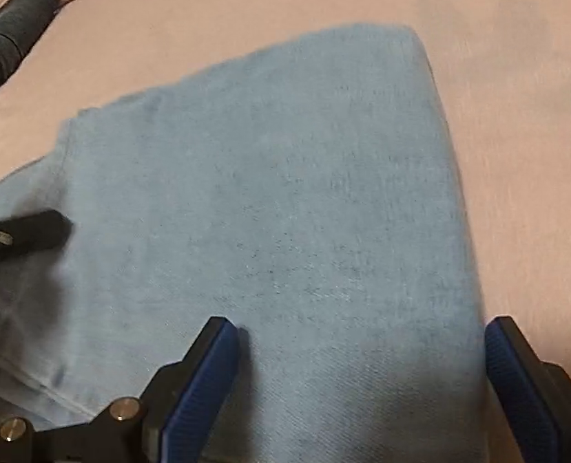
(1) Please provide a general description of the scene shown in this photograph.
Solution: A piece of light blue, denim-like fabric lies on a pale pinkish-beige surface. Dark gripper fingers with blue pads extend into view from the lower edge, and other dark objects are partly visible at the left side.
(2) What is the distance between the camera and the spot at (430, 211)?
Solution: around 12.7 centimetres
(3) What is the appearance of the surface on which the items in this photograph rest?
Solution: Pale pinkish-beige
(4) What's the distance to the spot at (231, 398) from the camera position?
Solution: around 12.2 centimetres
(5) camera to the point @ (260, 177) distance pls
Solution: around 15.6 centimetres
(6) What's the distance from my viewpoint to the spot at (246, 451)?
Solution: around 11.2 centimetres
